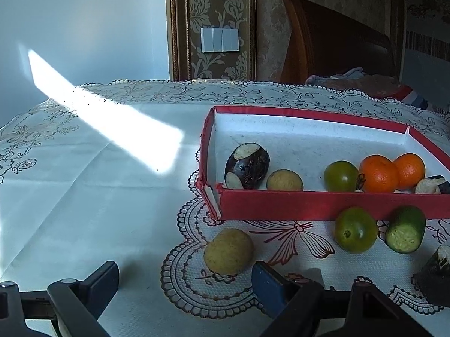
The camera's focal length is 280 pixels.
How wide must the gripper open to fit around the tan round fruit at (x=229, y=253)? About 3.0 centimeters
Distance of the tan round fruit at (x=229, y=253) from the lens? About 15.9 centimeters
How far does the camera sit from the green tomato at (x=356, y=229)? About 16.6 centimeters
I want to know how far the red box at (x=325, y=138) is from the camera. About 33.8 centimeters
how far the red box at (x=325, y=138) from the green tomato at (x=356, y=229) About 21.2 centimeters
